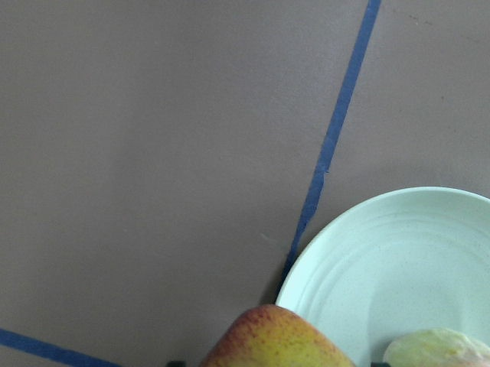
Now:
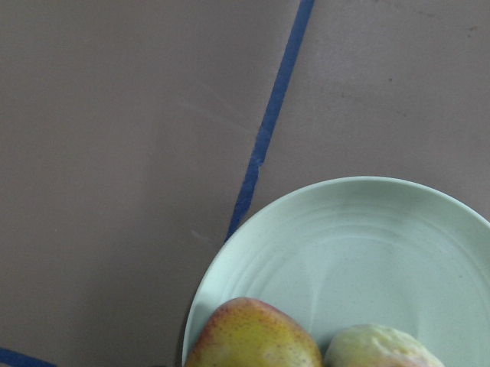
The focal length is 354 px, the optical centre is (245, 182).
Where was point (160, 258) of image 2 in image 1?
[230, 259]
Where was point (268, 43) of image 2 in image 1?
[331, 58]
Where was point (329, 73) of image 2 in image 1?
[387, 88]
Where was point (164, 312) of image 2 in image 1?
[234, 311]
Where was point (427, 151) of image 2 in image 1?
[474, 164]
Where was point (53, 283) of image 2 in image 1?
[124, 282]
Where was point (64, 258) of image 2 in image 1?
[135, 258]
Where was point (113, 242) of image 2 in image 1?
[184, 243]
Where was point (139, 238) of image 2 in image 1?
[210, 239]
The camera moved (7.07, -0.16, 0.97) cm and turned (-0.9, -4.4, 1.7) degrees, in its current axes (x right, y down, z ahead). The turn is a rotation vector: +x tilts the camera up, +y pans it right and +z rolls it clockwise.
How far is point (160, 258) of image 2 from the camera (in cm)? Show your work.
In image 1: (230, 259)
Lens distortion: small
Without the rotation = (230, 259) rotated by (0.9, 4.4, -1.7) degrees = (259, 253)
Disparity in x = 259 - 160 = 99 px
Pixels from centre = 259 - 245 = 14 px
Depth = (focal length × move right - pixels from centre × move ahead) / disparity = (354 × 7.07 - 14 × 0.97) / 99 = (2502.78 - 13.58) / 99 = 2489.2 / 99 = 25.1 cm
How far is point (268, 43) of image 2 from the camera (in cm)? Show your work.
In image 1: (331, 58)
Lens distortion: small
Without the rotation = (331, 58) rotated by (0.9, 4.4, -1.7) degrees = (357, 46)
Disparity in x = 357 - 268 = 89 px
Pixels from centre = 357 - 245 = 112 px
Depth = (focal length × move right - pixels from centre × move ahead) / disparity = (354 × 7.07 - 112 × 0.97) / 89 = (2502.78 - 108.64) / 89 = 2394.14 / 89 = 26.9 cm
